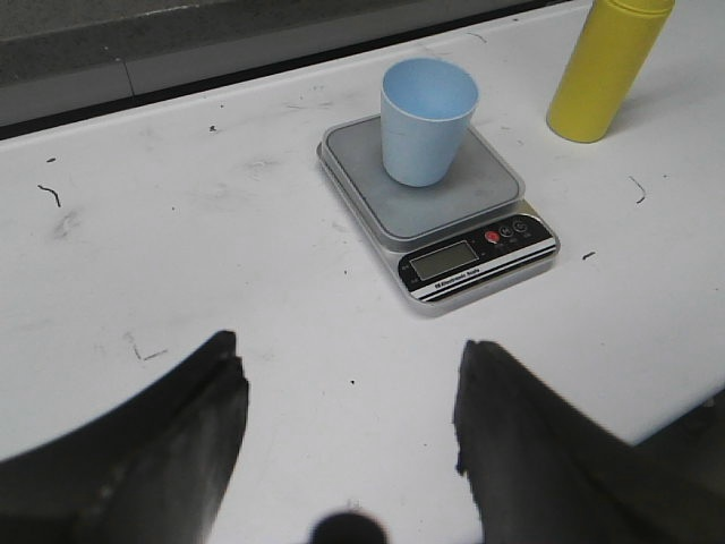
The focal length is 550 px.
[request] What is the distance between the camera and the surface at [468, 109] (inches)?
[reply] 16.7 in
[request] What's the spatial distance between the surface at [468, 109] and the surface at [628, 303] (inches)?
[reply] 8.1 in
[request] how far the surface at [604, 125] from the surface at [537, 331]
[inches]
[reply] 10.0 in
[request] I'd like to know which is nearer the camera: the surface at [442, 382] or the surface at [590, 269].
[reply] the surface at [442, 382]
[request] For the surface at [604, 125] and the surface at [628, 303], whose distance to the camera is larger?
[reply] the surface at [604, 125]
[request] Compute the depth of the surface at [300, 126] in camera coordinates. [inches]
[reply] 22.3 in
